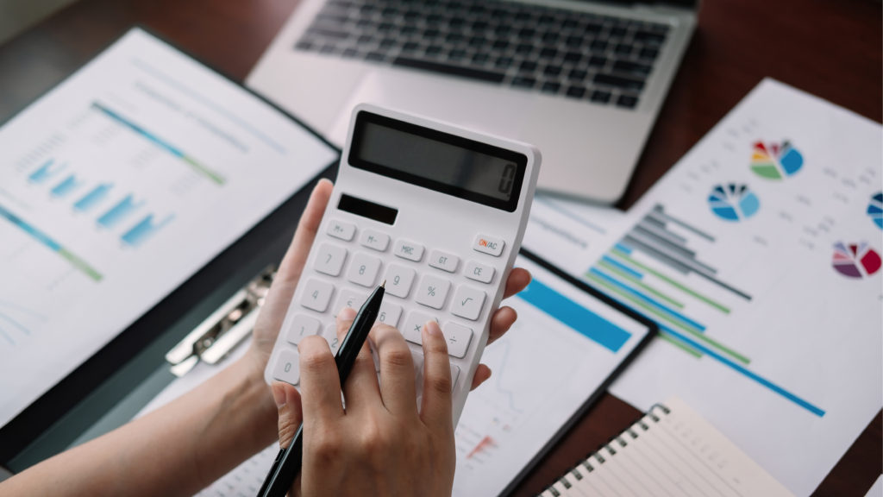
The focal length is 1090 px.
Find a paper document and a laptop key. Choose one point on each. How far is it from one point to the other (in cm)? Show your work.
Paper document: at (537, 379), depth ≈ 68.8 cm
Laptop key: at (449, 69), depth ≈ 84.0 cm
Difference in the image plane ≈ 22.7 cm
Depth difference = 84.0 − 68.8 = 15.2 cm
Distance = √(difference in the image plane² + depth difference²) = √(22.7² + 15.2²) = 27.3 cm
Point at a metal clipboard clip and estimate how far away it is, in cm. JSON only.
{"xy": [222, 327], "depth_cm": 73.1}
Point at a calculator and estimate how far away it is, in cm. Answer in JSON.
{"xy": [415, 237], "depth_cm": 65.2}
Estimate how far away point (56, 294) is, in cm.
74.1
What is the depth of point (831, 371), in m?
0.670
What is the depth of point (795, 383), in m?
0.668
